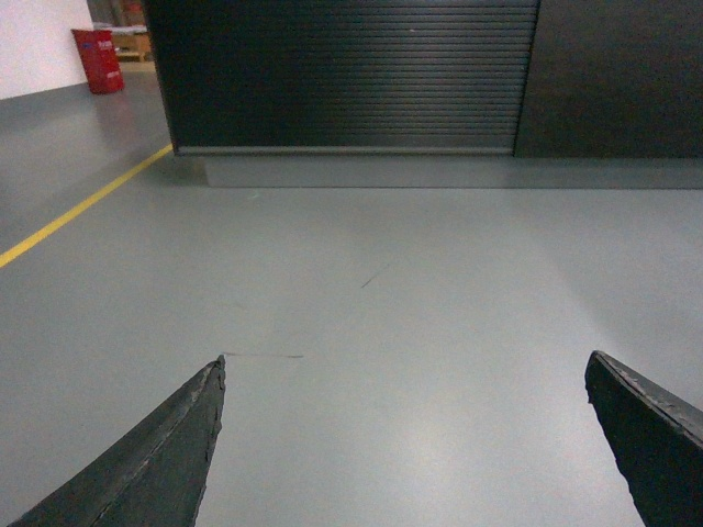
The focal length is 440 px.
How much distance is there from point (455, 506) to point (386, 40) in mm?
1456

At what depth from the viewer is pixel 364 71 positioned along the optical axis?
1590 mm

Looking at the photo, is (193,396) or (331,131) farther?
(331,131)

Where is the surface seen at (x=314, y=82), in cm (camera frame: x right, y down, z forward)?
(-16.7, -69.7, 161.5)

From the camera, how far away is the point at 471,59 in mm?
1551

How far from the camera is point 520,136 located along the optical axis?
5.449ft

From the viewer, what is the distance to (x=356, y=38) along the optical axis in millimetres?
1538

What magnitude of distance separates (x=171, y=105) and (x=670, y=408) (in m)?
1.890

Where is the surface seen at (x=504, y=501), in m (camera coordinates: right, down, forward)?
(0.227, 0.360, 0.689)

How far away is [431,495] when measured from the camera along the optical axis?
0.698 meters

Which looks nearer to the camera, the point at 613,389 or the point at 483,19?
the point at 613,389

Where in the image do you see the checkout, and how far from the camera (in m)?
(352, 71), 1.592 m

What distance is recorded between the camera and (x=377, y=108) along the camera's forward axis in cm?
164.8

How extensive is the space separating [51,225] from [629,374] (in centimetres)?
188.6

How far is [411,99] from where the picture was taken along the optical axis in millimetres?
1627

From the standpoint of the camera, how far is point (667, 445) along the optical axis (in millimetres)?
75

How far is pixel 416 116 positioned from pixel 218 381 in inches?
66.73

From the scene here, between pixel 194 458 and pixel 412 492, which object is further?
pixel 412 492
